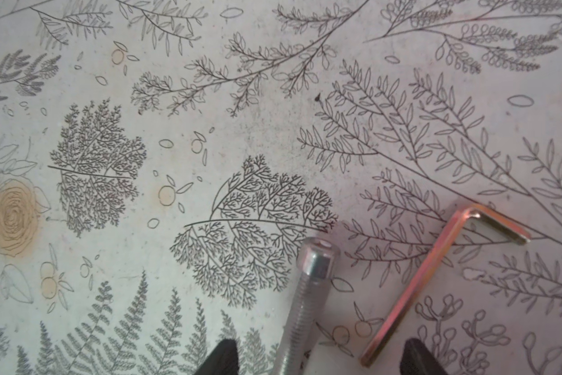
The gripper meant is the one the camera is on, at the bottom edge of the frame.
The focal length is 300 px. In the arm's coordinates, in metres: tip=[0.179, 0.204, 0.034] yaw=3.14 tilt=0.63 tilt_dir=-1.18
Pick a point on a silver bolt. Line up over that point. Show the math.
Silver bolt: at (308, 309)
Where the gripper would land: (334, 330)
Offset right in the picture ≈ -0.007 m
Offset up in the picture ≈ 0.009 m
Picture right, in the arm's axes = (cos(yaw), sin(yaw)) = (cos(3.14), sin(3.14)) = (-1.000, 0.002)
Picture up, in the arm's axes = (-sin(yaw), cos(yaw)) = (-0.002, -1.000)
Move = offset right · picture right + offset up · picture up = -0.007 · (-1.000, 0.002) + 0.009 · (-0.002, -1.000) = (0.007, -0.009) m
New position = tip + move = (0.179, 0.204) + (0.007, -0.009) = (0.186, 0.195) m
Distance to move = √(0.007² + (-0.009)²) = 0.011 m
Already lined up (within 0.02 m)? 0.011 < 0.02, so yes
